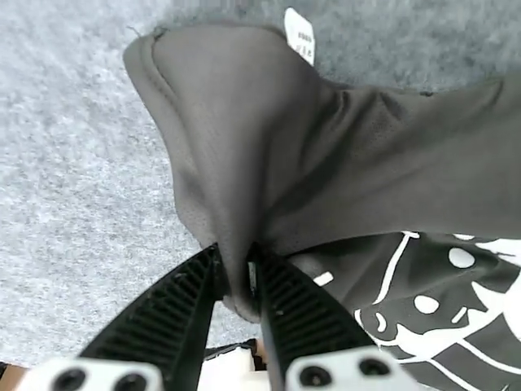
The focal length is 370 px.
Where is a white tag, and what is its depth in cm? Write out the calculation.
Location: (299, 34)
Edge pixels: (286, 39), (314, 34)
Size in pixels = √((314 − 286)² + (39 − 34)²) = 28 px
Real size ≈ 1.0 cm
Distance from the camera = focal length × real size ÷ size in pixels = 370 × 1.0 ÷ 28 = 13.2 cm
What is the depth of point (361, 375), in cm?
7.1
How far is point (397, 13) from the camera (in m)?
0.127
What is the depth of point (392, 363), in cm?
7.4
